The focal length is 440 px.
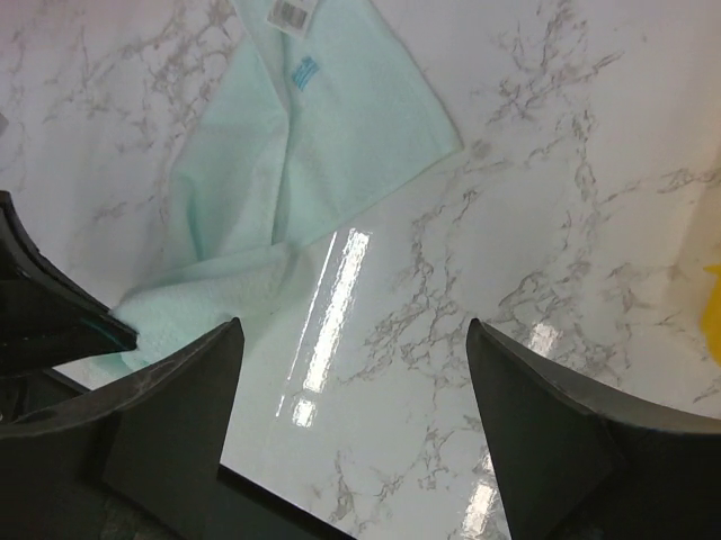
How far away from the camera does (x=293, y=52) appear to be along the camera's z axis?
1.074 ft

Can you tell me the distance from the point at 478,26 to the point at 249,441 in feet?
1.10

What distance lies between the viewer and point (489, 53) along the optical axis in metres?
0.28

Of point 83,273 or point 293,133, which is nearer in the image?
point 293,133

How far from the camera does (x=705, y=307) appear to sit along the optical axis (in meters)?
0.25

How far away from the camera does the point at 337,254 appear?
0.31 meters

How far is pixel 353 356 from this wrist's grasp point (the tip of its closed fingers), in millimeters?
165

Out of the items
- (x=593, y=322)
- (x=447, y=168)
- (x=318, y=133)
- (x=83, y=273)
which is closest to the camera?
(x=593, y=322)

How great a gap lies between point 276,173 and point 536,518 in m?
0.29

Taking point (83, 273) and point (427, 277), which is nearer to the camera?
point (427, 277)

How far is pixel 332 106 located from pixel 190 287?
16.7 cm

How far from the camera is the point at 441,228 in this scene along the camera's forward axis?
293mm

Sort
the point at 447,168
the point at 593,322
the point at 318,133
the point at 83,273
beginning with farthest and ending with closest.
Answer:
1. the point at 83,273
2. the point at 318,133
3. the point at 447,168
4. the point at 593,322

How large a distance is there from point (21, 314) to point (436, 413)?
26.0 centimetres

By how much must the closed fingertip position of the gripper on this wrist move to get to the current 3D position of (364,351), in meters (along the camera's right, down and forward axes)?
(0.006, 0.035, 0.158)

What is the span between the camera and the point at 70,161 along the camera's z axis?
0.39 meters

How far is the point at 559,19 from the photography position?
273 mm

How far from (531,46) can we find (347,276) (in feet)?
0.63

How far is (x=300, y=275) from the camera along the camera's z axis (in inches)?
12.70

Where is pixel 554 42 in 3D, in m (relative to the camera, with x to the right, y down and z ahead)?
(0.123, -0.144, 0.274)

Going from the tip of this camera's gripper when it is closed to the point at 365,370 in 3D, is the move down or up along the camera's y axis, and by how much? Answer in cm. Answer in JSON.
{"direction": "down", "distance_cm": 4.9}

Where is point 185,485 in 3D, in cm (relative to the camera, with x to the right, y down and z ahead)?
(-3.9, 4.8, 9.8)

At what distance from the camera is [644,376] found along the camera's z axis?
256 mm

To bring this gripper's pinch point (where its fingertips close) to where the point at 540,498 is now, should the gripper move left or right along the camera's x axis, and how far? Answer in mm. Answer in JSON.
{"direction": "right", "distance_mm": 39}

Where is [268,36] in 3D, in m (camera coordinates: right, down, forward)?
(-0.069, -0.179, 0.334)

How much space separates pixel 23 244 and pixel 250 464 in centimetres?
21.3

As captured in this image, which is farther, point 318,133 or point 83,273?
point 83,273
